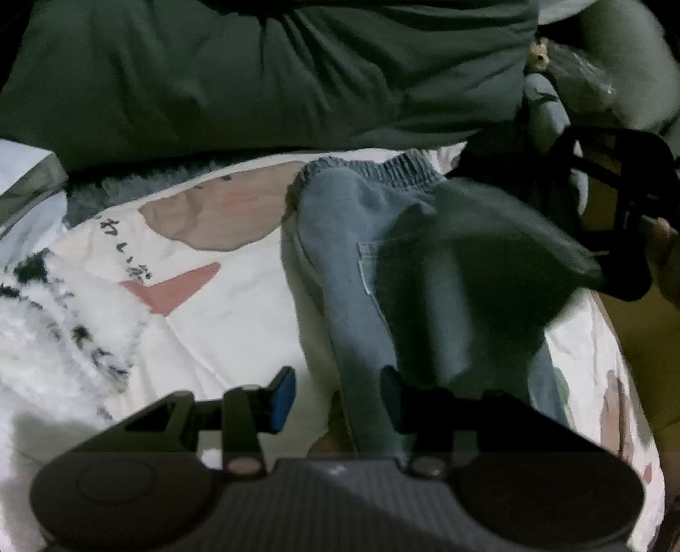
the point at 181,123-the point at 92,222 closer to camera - The point at 92,222.
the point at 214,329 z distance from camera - 23.5 cm.
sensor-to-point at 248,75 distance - 25.0 cm.
